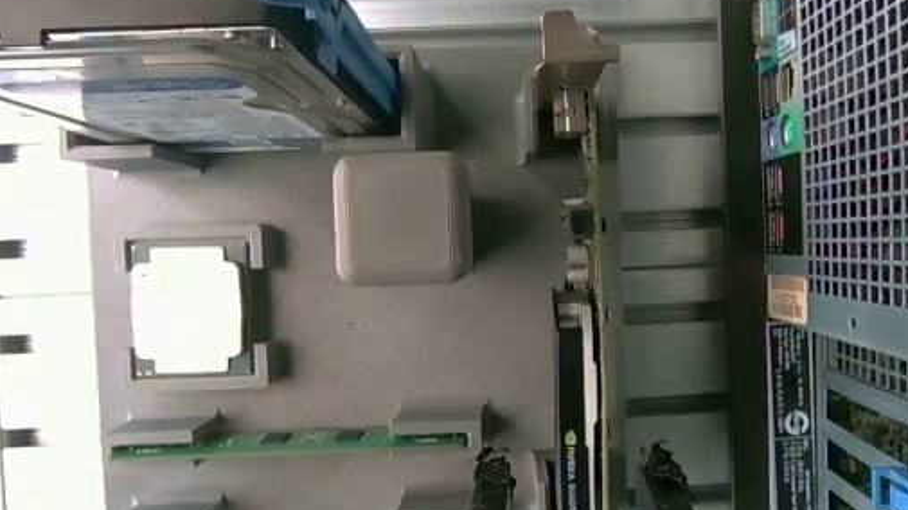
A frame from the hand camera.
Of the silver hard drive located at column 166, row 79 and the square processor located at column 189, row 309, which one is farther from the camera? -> square processor
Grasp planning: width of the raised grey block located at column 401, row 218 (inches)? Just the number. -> 1
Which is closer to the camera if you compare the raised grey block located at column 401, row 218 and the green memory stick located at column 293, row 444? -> raised grey block
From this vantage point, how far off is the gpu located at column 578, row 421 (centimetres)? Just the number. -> 22
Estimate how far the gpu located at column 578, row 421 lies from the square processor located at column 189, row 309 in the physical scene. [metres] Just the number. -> 0.16
